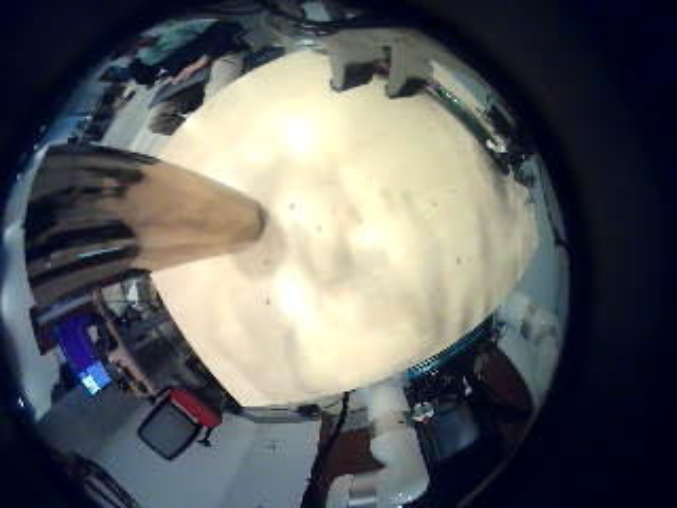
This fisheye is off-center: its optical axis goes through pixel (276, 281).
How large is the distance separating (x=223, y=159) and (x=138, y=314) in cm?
191.0

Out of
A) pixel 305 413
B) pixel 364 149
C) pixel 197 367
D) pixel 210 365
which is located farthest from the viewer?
pixel 197 367

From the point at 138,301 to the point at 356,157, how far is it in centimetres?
180.5

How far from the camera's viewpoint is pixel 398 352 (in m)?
0.26

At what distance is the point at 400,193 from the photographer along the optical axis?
0.19 meters

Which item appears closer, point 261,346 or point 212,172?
point 212,172

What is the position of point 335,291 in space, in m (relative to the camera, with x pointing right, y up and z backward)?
(0.094, -0.016, -0.260)

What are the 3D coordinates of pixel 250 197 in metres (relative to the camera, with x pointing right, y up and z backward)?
(-0.047, 0.135, -0.234)

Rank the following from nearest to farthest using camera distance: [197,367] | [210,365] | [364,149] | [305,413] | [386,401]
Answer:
[364,149] → [386,401] → [210,365] → [305,413] → [197,367]

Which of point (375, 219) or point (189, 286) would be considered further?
point (189, 286)

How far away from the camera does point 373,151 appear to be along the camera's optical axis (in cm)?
18.2

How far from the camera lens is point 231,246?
0.649 feet

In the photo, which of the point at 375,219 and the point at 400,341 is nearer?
the point at 375,219

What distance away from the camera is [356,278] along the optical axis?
246 mm

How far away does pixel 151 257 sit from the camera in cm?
9.1

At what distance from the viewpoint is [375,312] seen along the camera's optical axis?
25.1cm

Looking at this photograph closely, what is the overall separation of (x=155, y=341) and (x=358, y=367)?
2215 millimetres

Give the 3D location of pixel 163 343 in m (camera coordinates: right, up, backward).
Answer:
(-1.462, -0.785, -1.636)

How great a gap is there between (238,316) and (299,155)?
1.064ft

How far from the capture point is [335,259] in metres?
0.25

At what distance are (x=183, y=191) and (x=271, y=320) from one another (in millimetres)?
261

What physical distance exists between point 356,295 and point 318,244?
4.24 inches

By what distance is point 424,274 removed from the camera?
0.691 ft
